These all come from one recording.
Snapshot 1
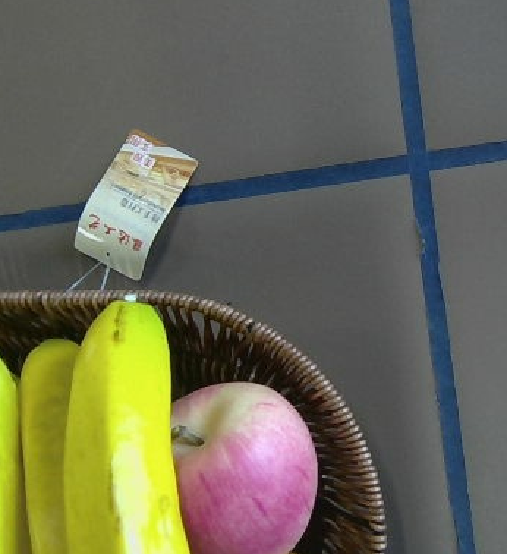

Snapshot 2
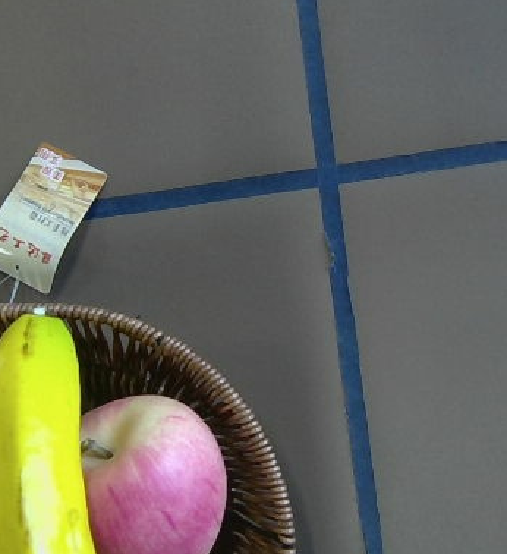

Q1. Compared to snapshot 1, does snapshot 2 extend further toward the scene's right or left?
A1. Right

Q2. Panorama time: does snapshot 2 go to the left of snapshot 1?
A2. No

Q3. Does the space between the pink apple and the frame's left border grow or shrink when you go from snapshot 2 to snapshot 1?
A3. Grow

